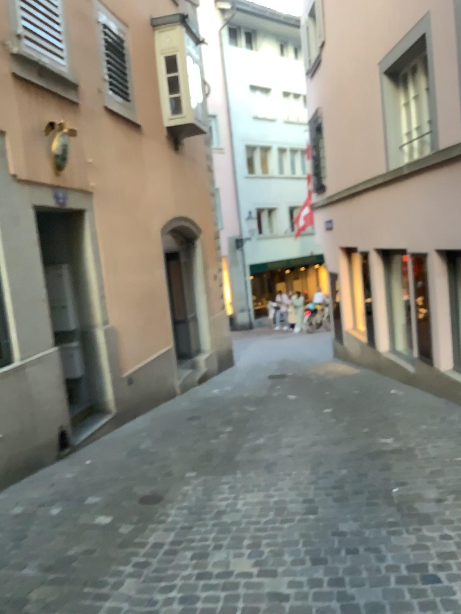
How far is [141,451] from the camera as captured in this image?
493 cm

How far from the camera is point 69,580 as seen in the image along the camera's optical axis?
269cm

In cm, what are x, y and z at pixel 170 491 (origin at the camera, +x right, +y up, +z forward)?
(-44, -142, 383)

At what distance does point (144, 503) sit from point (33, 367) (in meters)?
1.74

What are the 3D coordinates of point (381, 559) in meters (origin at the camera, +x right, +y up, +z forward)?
(0.76, -1.29, 2.58)

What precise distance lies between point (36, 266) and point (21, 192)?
681mm

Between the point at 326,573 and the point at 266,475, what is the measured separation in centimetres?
151

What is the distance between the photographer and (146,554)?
2.90 m

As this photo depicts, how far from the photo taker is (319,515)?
3.16 m

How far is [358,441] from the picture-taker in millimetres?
4641

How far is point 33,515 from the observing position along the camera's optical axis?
3.55 m

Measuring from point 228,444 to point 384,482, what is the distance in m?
1.75

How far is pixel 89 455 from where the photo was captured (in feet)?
16.0

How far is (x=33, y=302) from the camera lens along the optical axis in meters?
4.75

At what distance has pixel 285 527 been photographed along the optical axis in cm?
304

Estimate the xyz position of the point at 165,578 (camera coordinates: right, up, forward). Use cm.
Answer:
(-32, -141, 263)
